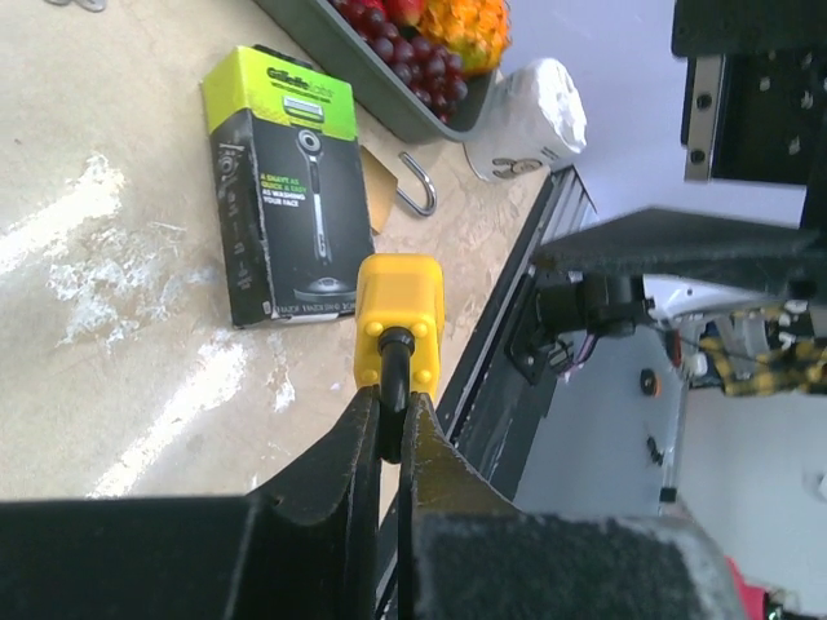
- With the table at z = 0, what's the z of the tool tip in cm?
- Around 22.0 centimetres.
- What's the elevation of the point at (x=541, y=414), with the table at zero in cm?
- Around 0.0 centimetres.
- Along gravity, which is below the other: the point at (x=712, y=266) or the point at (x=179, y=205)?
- The point at (x=179, y=205).
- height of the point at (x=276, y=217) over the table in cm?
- Around 5.1 centimetres.
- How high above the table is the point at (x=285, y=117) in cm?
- Around 5.2 centimetres.
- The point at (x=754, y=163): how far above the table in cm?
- Around 30.4 centimetres.
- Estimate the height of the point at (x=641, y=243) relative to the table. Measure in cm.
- Around 27.7 centimetres.
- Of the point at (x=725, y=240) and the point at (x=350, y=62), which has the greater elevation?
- The point at (x=725, y=240).
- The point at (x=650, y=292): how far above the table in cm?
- Around 15.4 centimetres.
